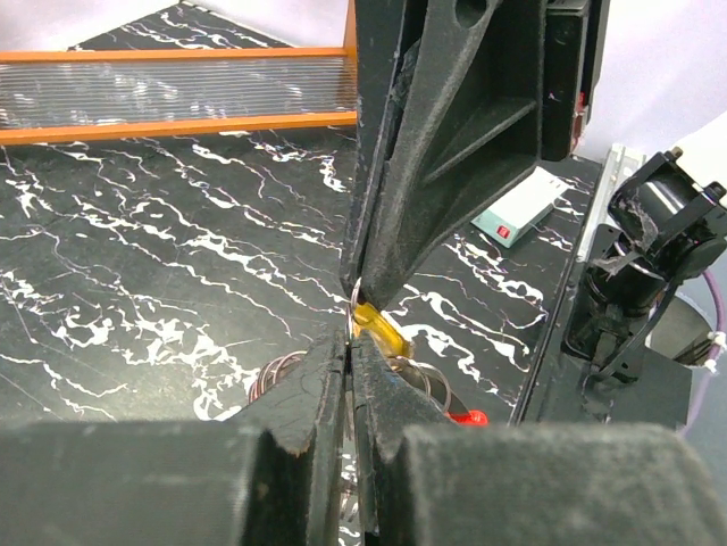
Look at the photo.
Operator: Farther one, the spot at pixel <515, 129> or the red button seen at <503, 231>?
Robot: the red button seen at <503, 231>
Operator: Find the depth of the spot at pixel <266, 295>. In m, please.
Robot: roughly 0.437 metres
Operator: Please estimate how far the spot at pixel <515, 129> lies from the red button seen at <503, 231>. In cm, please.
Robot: roughly 36.9 centimetres
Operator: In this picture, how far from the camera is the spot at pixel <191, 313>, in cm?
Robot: roughly 41.2 centimetres
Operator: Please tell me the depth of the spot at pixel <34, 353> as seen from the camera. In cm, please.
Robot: roughly 36.8 centimetres
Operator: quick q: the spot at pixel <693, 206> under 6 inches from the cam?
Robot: no
